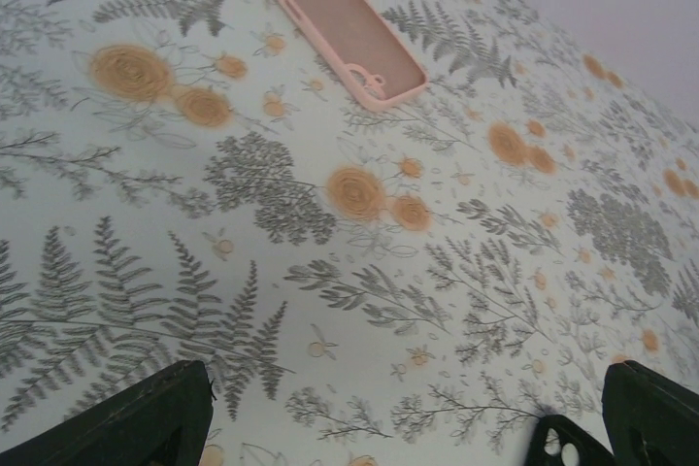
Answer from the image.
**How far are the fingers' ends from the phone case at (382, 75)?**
287 mm away.

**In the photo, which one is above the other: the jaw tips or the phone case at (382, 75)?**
In the photo, the phone case at (382, 75) is above the jaw tips.

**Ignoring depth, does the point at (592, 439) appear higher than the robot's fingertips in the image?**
No.

